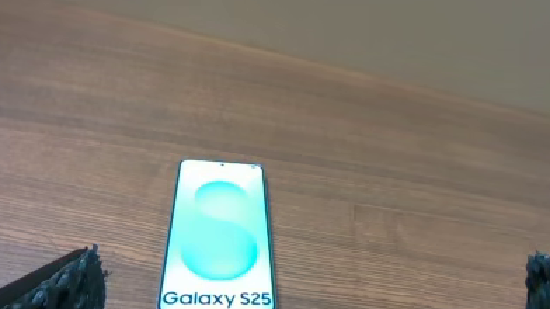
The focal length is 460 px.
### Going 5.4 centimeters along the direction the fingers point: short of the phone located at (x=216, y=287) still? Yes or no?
yes

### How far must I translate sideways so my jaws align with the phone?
6.5 centimeters left

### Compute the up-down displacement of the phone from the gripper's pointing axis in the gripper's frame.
14.3 centimeters down

